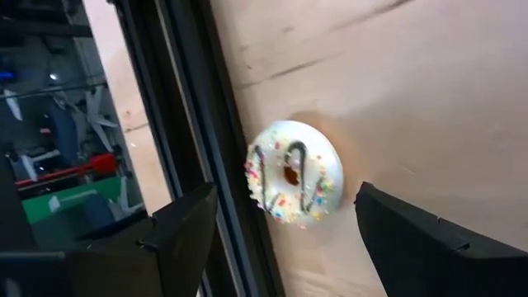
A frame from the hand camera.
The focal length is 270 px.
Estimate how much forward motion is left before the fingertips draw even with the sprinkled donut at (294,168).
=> 1.7 centimeters
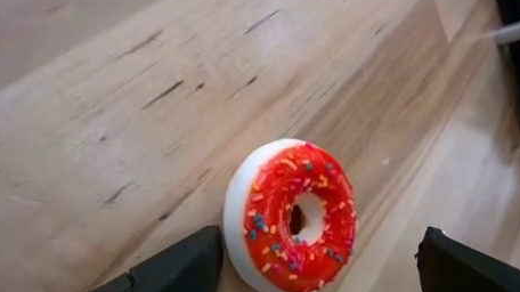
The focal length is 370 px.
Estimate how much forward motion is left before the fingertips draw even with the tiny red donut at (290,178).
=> 0.5 centimeters
